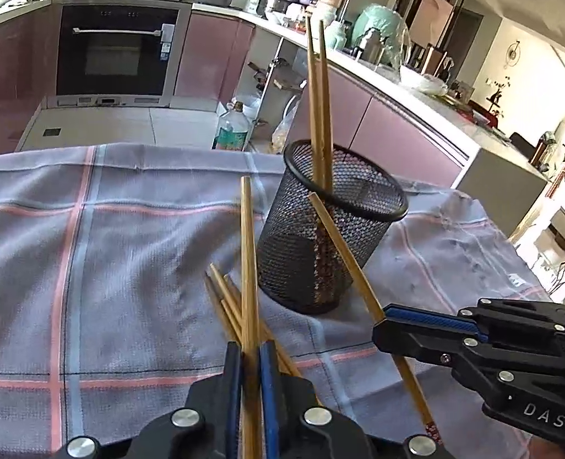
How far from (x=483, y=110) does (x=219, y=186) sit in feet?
9.991

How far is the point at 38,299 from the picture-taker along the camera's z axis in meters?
0.167

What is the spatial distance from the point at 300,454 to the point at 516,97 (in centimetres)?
524.5

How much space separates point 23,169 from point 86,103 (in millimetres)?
2145

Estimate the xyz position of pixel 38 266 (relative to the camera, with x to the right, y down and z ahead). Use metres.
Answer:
(-0.162, 0.021, 0.183)

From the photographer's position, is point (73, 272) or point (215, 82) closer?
point (73, 272)

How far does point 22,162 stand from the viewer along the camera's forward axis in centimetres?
24.7

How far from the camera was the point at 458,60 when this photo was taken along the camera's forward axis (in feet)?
11.615

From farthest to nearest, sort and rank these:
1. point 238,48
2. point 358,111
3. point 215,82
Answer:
point 215,82
point 238,48
point 358,111

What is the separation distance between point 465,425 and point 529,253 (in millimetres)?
4332

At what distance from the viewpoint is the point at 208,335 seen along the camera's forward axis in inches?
7.78

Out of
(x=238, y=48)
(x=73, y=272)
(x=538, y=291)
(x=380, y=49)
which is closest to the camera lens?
(x=73, y=272)

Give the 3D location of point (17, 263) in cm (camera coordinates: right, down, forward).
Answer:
(-17.7, 1.8, 17.6)

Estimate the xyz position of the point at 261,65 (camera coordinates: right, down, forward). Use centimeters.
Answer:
(-10.0, -96.5, 182.6)

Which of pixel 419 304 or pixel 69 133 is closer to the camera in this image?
pixel 419 304

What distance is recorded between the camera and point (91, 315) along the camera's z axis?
6.92 inches

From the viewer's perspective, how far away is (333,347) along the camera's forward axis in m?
0.222

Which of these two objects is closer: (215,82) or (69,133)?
(69,133)

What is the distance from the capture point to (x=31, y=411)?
11.7cm

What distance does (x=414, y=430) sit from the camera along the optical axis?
0.620ft

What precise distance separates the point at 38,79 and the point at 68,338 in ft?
7.287

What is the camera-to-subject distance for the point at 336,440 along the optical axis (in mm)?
66

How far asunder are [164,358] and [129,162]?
8.06 inches
